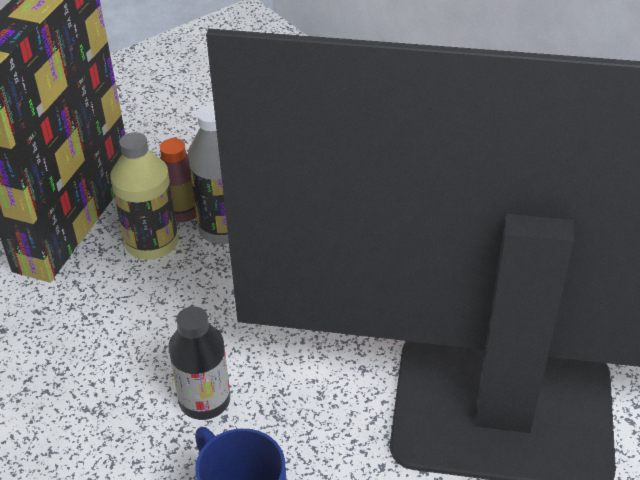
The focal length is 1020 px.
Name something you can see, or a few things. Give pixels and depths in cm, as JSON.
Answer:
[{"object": "bottle", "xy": [199, 365], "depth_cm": 98.2}, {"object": "monitor", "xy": [444, 232], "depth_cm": 87.8}]

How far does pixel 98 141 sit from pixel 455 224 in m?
0.525

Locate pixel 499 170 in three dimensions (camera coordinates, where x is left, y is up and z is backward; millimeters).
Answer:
(-145, 56, -820)

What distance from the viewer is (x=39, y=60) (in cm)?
105.4

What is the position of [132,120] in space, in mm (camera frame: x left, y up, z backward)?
(259, 165, -1401)

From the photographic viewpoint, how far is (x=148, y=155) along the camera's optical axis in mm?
1136

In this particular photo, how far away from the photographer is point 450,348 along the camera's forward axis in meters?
1.093

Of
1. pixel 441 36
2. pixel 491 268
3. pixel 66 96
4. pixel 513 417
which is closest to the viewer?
pixel 491 268

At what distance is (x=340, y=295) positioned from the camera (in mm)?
955

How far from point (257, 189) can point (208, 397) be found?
25.4cm

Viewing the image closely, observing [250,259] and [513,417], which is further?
[513,417]

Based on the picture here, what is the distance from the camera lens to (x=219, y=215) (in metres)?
1.193

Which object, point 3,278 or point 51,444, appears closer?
point 51,444

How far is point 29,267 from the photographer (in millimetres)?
1177

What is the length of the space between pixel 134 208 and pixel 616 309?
0.542 metres

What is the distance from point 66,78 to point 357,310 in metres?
0.423

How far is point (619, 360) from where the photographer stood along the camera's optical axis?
3.143 ft

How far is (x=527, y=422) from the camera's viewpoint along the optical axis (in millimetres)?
1003
